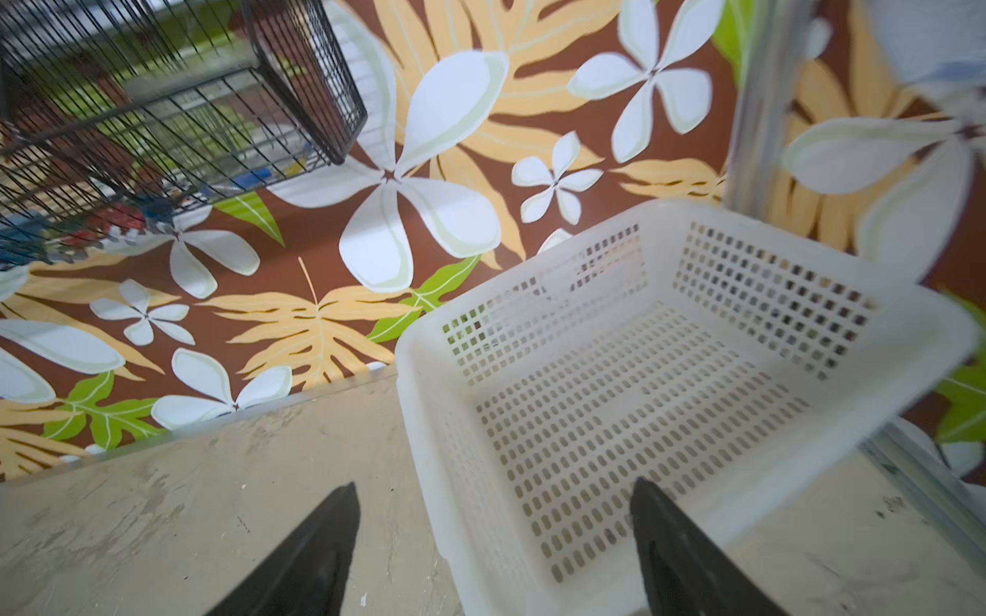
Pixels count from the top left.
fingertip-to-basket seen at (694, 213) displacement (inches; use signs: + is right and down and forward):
(8.7, -0.2, 12.6)
